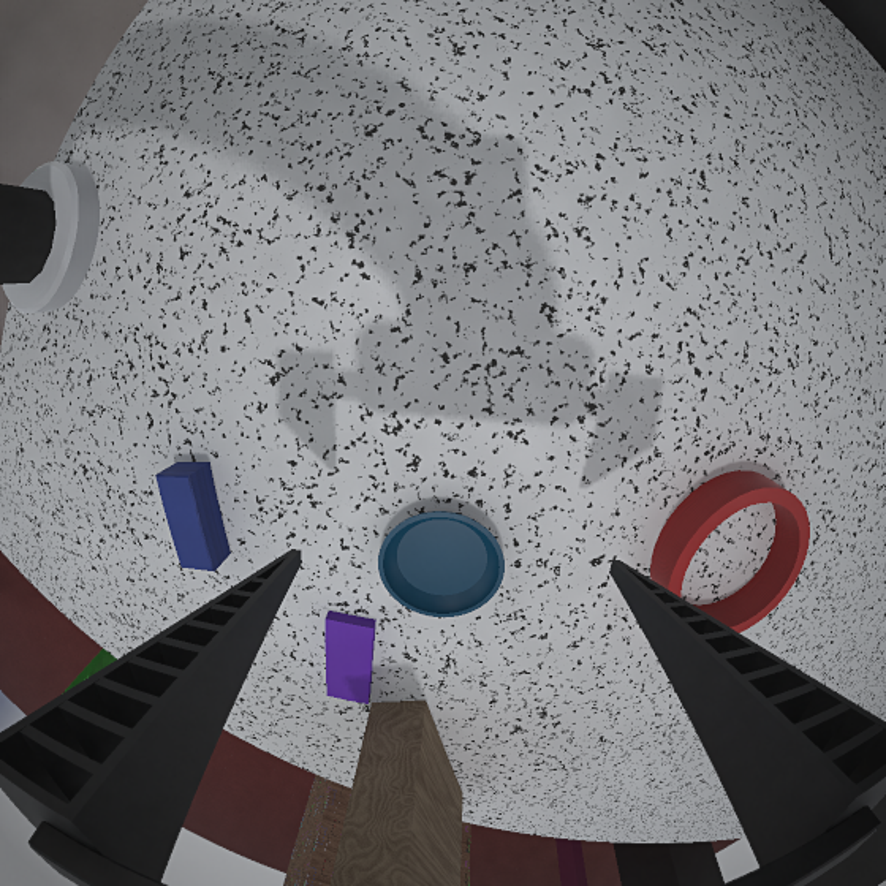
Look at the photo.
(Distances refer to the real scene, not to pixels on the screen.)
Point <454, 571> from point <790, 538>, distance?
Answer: 18.4 cm
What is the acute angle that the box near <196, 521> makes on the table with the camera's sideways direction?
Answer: 88 degrees
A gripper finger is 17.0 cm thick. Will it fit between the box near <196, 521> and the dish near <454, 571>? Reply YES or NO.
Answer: NO
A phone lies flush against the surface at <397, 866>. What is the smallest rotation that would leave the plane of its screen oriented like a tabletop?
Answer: 90 degrees
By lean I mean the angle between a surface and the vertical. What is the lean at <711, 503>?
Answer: 1 degree
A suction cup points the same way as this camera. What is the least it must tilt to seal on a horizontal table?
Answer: 17 degrees
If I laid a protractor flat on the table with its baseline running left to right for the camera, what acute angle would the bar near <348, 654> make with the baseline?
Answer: 82 degrees
